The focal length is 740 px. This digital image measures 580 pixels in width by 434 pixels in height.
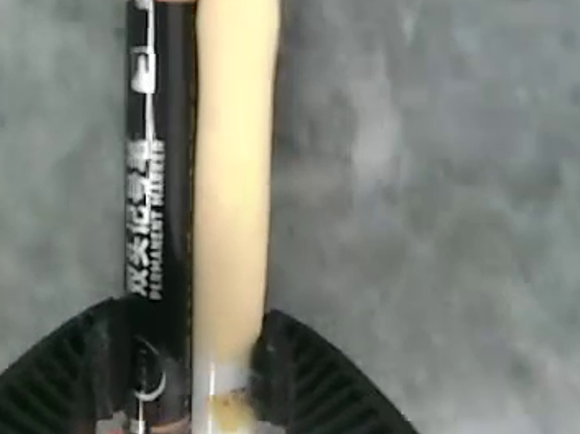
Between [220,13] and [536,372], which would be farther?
[536,372]

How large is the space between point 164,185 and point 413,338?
0.05m

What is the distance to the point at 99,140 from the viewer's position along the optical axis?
4.52 inches

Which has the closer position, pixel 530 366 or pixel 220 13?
pixel 220 13

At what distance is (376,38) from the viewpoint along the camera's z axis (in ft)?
0.37

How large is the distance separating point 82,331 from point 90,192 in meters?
0.02

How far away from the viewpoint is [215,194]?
4.23 inches

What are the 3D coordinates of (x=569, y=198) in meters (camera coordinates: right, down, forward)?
(0.045, -0.003, 0.124)

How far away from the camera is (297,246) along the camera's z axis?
0.12 metres

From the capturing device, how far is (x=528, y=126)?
0.391 ft

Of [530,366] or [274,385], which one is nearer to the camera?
[274,385]

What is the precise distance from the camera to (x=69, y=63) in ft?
0.36

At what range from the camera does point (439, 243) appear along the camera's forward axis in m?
0.13

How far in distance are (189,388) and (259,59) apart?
5.3 centimetres

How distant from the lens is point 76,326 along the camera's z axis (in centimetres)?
11.1

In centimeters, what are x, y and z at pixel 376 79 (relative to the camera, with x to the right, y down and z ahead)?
(1.3, -2.1, 11.5)

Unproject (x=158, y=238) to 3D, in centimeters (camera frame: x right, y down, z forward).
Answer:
(-2.0, 0.3, 10.9)

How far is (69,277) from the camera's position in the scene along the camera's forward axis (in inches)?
4.87

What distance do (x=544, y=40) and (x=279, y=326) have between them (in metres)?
0.06
